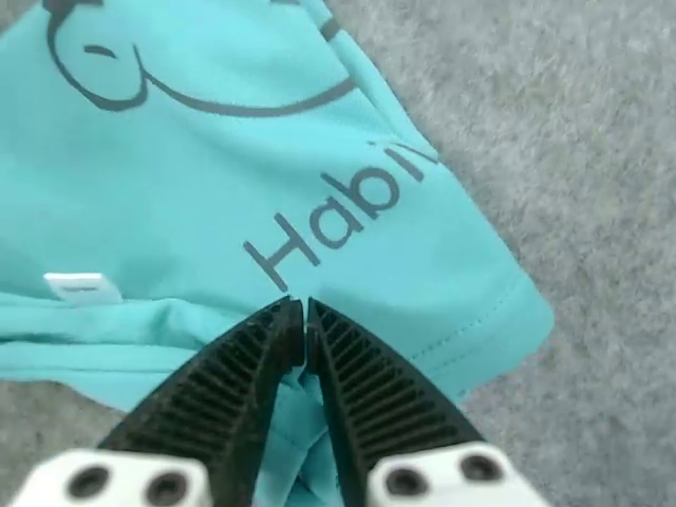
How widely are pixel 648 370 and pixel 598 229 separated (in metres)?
0.061

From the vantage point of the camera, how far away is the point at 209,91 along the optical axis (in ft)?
0.471

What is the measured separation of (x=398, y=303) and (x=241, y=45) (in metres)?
0.091

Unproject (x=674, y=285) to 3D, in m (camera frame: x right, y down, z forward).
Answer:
(0.124, 0.013, 0.174)

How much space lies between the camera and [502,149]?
15.9 cm

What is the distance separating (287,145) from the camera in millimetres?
143

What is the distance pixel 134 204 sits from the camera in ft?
0.493

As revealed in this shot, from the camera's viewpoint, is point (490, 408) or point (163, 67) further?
point (490, 408)

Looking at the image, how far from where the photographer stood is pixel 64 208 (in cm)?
15.0

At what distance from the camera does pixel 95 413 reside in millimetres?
173

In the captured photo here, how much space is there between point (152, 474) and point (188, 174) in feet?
0.318

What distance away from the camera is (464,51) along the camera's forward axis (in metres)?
0.152

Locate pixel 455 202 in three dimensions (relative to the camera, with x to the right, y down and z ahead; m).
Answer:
(0.038, -0.014, 0.147)

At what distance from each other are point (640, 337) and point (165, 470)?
17.4cm

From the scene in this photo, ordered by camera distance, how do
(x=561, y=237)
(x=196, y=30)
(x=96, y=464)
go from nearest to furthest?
(x=96, y=464) < (x=196, y=30) < (x=561, y=237)

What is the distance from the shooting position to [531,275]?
0.170 metres

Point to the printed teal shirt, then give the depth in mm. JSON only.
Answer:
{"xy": [160, 189], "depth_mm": 150}
